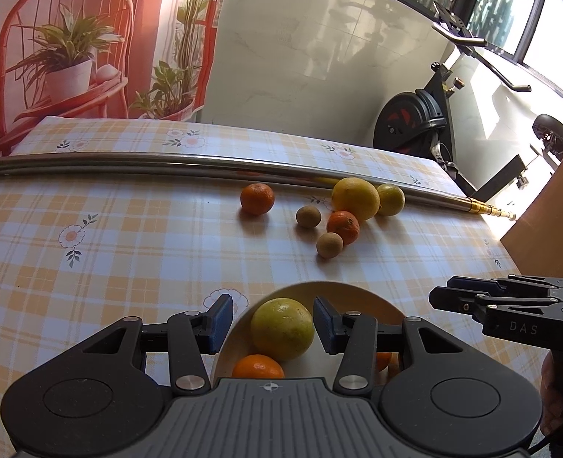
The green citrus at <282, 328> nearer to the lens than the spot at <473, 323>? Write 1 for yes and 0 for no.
1

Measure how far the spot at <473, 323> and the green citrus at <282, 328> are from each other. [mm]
I'd say 279mm.

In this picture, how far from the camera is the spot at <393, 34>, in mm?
Close to 1148mm.

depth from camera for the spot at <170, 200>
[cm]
It's roughly 29.3cm from the lens.

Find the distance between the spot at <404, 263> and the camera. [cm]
32.5cm.

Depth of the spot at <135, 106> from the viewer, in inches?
The camera is 29.1in from the spot at <135, 106>.

